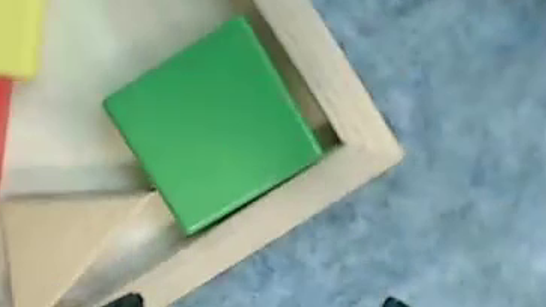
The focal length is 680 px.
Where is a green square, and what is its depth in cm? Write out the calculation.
Position in the image: (215, 130)
Endpoints: (171, 57), (256, 196)
Apparent size = √((256 - 171)² + (196 - 57)²) = 163 px
Actual size ≈ 3.5 cm
Depth = focal length · actual size / apparent size = 680 · 3.5 / 163 = 14.6 cm
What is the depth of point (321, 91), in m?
0.145
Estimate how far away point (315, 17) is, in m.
0.142
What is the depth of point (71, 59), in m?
0.151
